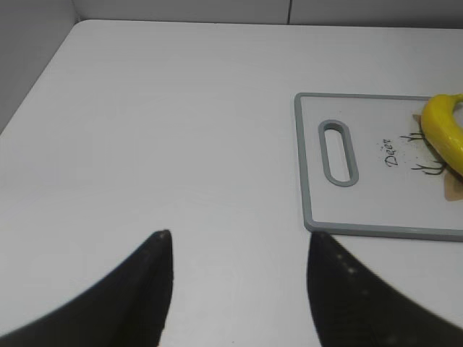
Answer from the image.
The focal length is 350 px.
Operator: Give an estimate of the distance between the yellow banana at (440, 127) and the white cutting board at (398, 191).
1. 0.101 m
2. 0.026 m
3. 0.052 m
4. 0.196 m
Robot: 1.
